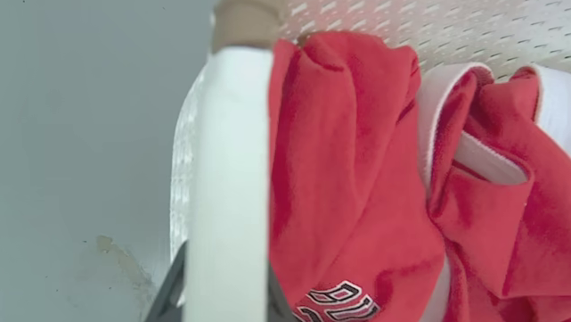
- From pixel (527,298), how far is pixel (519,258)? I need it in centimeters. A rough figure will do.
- The 3D distance between pixel (527,298) and pixel (519,258) comes to 3 centimeters.
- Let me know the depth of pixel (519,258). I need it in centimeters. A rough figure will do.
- The camera is separated from pixel (519,258) by 21 centimeters.
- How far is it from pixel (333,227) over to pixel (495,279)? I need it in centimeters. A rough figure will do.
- Taking depth into account, pixel (333,227) and pixel (495,279) are 9 centimeters apart.
